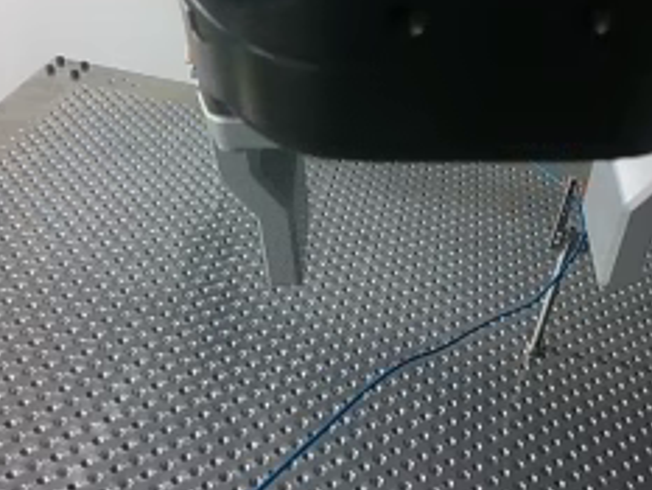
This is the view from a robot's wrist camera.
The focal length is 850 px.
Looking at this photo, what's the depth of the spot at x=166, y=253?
77.5 cm

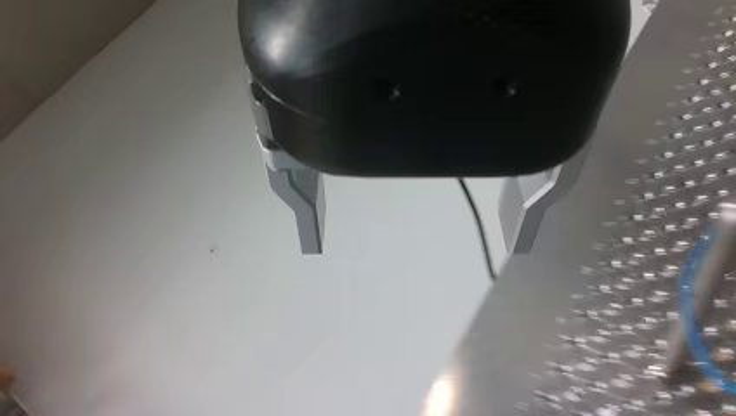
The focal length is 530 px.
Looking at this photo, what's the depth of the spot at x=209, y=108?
175.0 cm

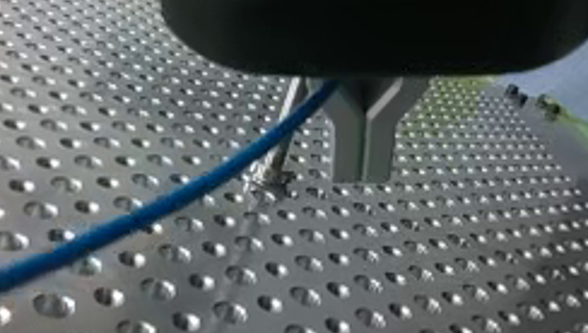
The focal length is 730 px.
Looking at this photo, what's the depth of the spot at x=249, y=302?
20.1 cm

